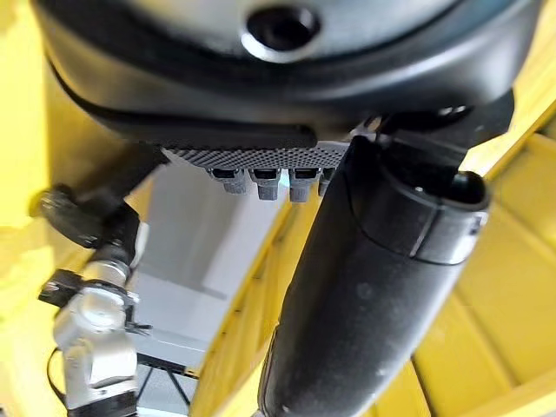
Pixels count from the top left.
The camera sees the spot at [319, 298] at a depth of 2.8in.
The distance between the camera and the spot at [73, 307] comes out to 12.1in.
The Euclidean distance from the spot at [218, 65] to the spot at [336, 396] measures 3.6in.
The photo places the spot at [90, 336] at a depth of 11.8in.
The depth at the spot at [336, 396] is 3.2in.
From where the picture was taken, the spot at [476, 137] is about 2.1in away.
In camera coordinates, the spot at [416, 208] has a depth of 2.2in.
